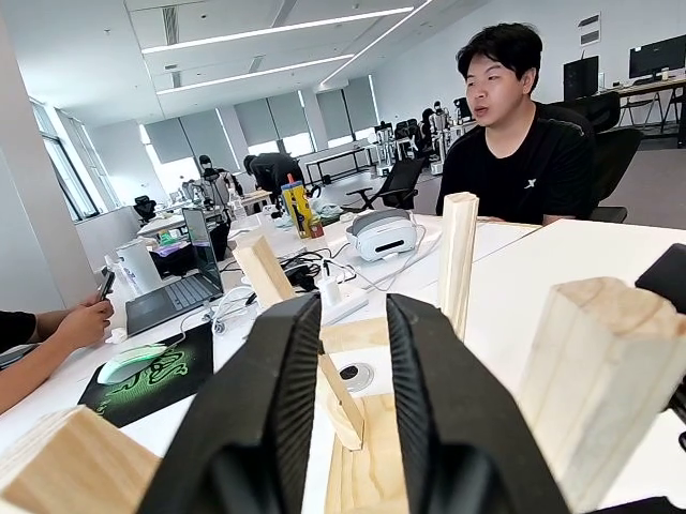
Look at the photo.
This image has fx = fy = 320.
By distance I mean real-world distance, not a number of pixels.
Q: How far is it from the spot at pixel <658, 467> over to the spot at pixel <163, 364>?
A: 0.714 m
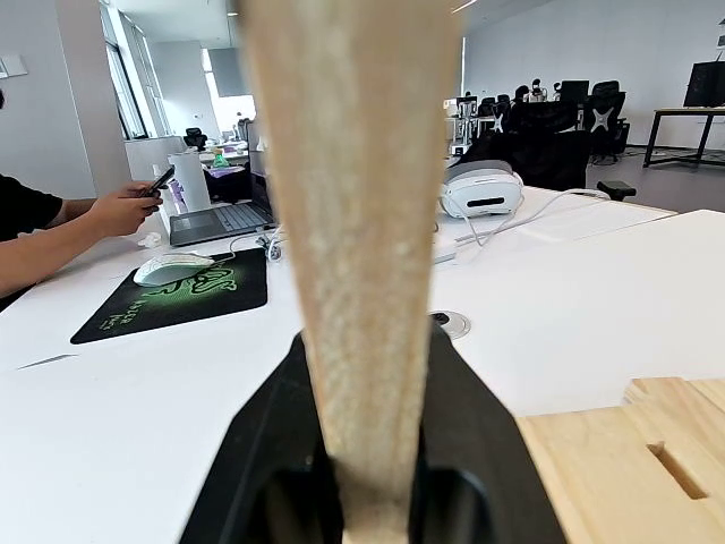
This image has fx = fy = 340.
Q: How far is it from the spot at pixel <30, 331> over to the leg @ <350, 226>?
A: 0.632 m
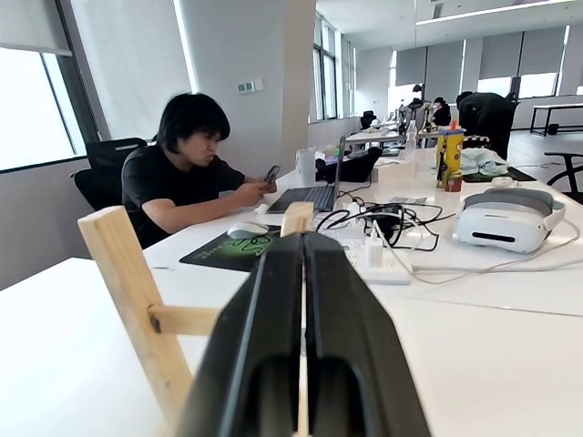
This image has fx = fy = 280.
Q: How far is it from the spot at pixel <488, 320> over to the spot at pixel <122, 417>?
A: 0.484 m
